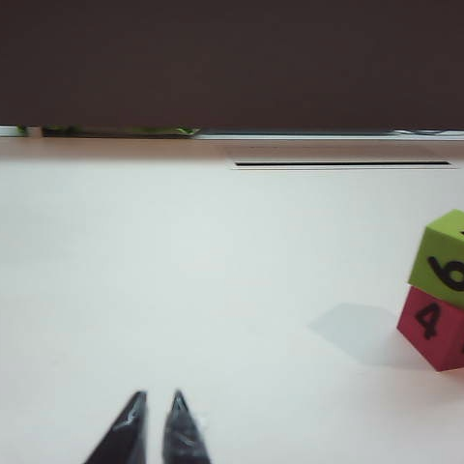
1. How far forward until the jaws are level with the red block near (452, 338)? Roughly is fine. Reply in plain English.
17cm along the approach axis.
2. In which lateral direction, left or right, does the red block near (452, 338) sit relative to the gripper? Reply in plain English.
Confirmed: right.
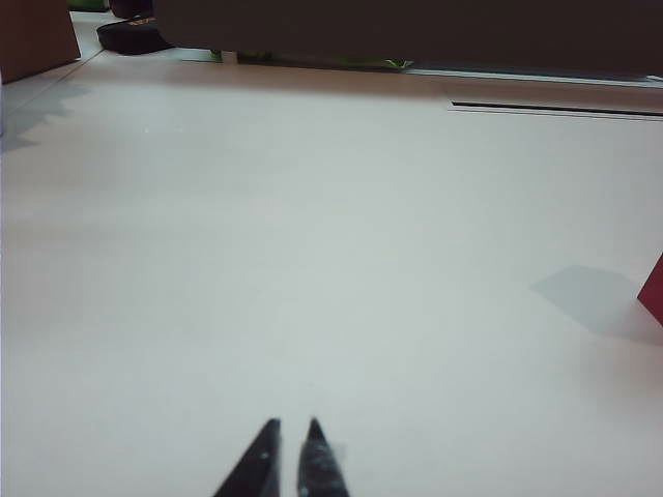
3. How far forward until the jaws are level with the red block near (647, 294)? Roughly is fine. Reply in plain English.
20cm along the approach axis.
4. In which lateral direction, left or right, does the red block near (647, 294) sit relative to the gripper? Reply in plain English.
Confirmed: right.
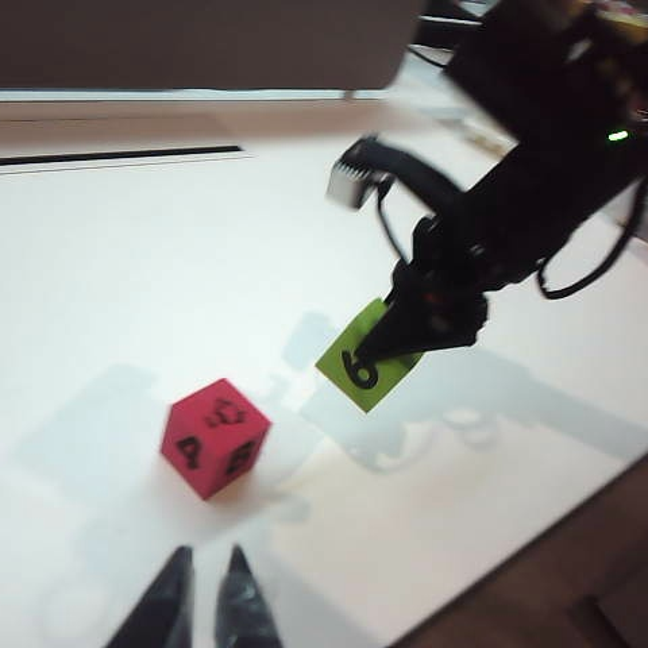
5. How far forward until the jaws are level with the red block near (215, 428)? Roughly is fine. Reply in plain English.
25cm along the approach axis.
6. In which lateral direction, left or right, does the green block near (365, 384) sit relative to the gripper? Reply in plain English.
Confirmed: right.
